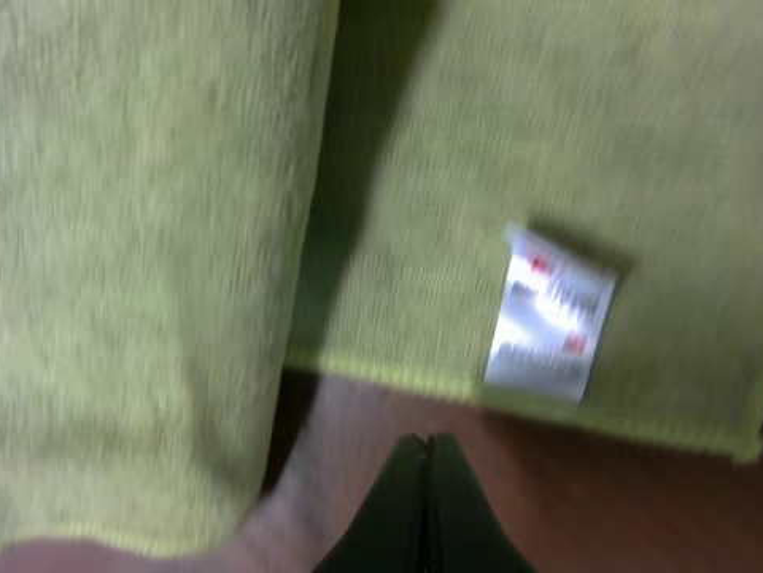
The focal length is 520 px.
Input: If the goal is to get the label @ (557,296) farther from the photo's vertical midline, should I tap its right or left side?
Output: left
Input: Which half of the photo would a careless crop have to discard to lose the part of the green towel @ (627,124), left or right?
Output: right
